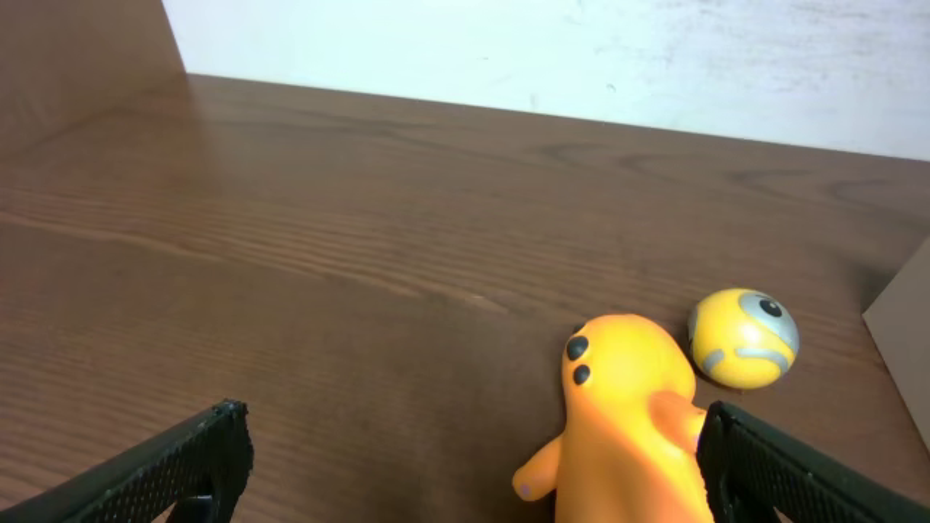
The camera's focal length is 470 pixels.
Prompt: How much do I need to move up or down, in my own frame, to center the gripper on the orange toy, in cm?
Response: down: 8.4

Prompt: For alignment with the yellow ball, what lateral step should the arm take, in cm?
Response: right: 15.0

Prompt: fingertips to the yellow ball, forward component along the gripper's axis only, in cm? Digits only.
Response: 14.0

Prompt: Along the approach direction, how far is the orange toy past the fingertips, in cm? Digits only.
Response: 6.2

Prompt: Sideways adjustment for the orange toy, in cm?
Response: right: 6.1

